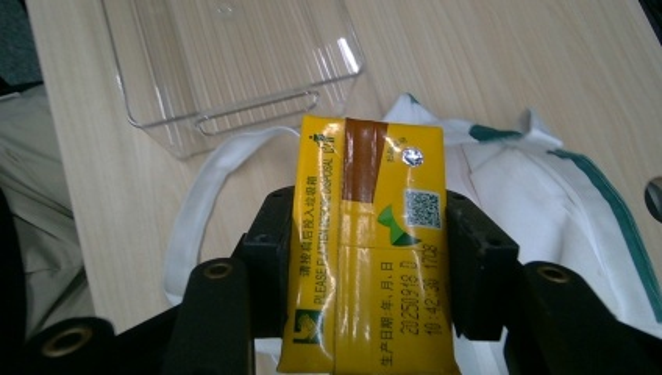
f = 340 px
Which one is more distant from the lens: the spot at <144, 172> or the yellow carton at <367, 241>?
spot at <144, 172>
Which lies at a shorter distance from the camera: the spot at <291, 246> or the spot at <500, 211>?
spot at <291, 246>
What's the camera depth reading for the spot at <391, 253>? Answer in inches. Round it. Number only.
3
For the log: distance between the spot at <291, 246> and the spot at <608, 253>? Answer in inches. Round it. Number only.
11
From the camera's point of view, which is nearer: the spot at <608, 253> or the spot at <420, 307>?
spot at <420, 307>
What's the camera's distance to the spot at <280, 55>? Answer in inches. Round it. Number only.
12
